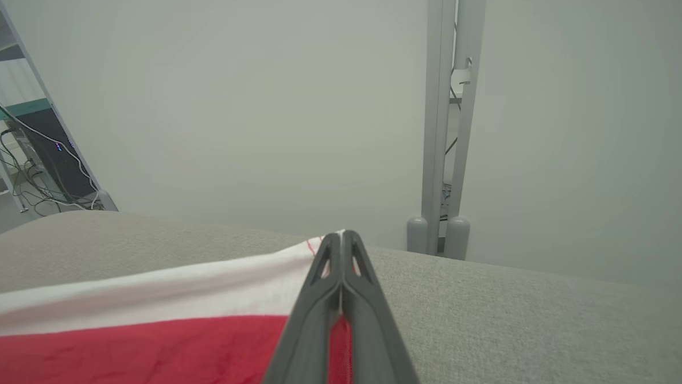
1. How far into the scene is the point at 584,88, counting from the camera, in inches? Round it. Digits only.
15
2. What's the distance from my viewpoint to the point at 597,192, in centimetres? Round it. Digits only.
42
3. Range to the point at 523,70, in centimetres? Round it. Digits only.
39
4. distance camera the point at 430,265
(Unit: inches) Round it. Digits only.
10
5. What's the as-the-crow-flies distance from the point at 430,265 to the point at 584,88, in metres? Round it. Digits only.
0.33
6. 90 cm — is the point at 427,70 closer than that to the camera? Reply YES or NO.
YES.
